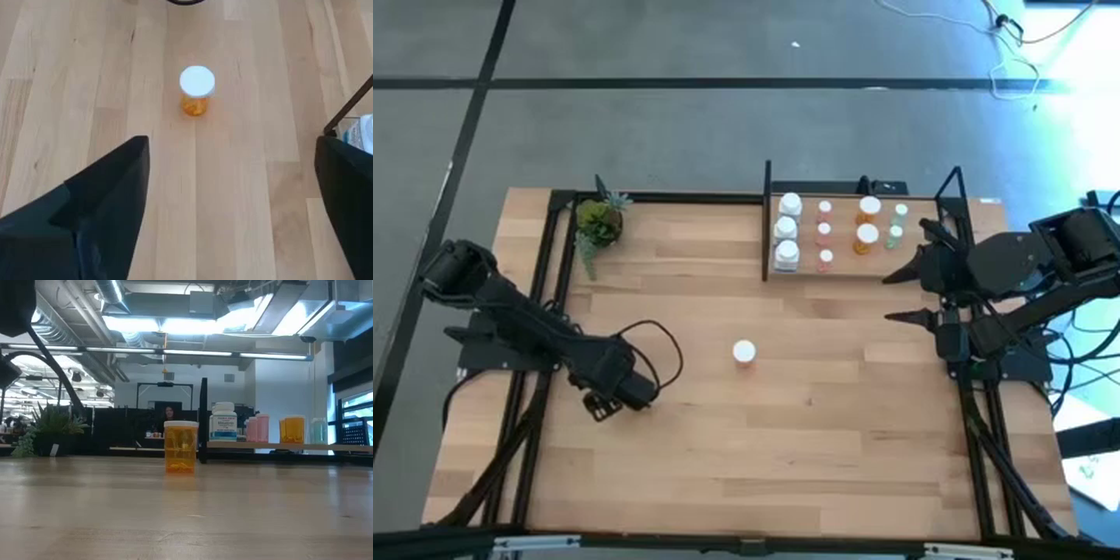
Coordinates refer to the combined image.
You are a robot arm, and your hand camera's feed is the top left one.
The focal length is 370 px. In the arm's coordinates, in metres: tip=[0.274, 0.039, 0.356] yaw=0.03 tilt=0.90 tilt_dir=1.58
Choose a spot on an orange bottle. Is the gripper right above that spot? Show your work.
Orange bottle: at (196, 91)
Where the gripper would land: (192, 266)
Gap right in the image ≈ 0.001 m
Gap up in the image ≈ 0.193 m
Image right, in the arm's axes = (cos(yaw), sin(yaw)) = (cos(0.03), sin(0.03)) = (1.000, 0.030)
Image up, in the arm's axes = (-sin(yaw), cos(yaw)) = (-0.030, 1.000)
Move = gap right × image right + gap up × image up = 0.001 × (1.000, 0.030) + 0.193 × (-0.030, 1.000) = (-0.005, 0.193) m
New position = tip + move = (0.274, 0.039) + (-0.005, 0.193) = (0.269, 0.232) m
Distance to move = √((-0.005)² + 0.193²) = 0.193 m
Lined up (within 0.02 m)? 0.193 ≥ 0.02, so no
